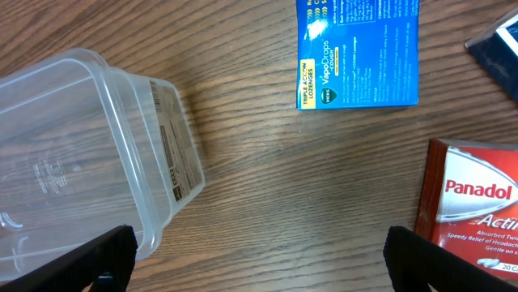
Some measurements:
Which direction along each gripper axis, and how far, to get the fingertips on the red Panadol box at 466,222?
Right 5.6 in, down 2.0 in, forward 2.7 in.
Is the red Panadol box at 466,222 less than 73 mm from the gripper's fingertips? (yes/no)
No.
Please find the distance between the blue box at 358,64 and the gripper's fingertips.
5.5 in.
